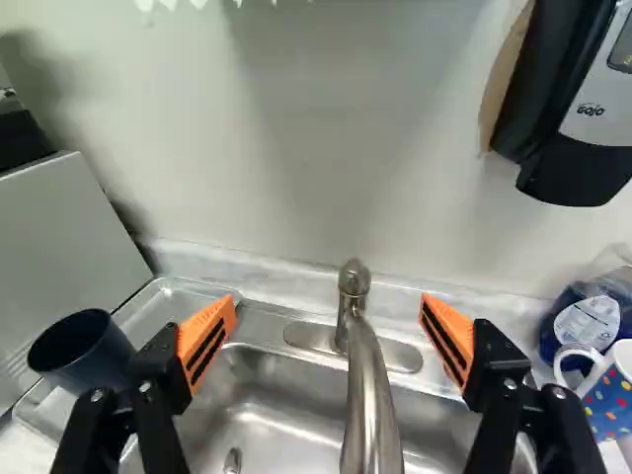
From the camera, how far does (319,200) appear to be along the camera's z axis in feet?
1.327

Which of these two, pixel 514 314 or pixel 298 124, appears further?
pixel 514 314

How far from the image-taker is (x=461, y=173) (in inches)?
12.72

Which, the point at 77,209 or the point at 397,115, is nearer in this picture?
the point at 397,115

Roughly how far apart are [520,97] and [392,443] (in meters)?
0.349

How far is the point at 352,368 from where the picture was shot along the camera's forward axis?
218 millimetres

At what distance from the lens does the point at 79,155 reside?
0.387 m

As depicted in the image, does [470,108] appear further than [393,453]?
Yes

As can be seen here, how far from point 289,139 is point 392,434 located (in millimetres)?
368

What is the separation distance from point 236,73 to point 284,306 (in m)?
0.427

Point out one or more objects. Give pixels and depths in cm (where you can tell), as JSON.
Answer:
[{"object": "faucet", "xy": [368, 396], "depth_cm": 19.4}, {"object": "shallow metal tray", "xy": [178, 291], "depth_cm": 56.2}, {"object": "blue-filled bottle", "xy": [593, 319]}]

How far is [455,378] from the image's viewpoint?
0.131m

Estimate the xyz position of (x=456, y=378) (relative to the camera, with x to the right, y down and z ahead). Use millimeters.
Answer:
(74, 74, 130)

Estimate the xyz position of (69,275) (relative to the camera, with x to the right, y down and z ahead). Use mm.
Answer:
(-441, 51, 397)

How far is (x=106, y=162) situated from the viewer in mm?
477

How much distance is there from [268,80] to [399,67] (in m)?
0.170

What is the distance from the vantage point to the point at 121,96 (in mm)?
382

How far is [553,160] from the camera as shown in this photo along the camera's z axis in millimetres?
234
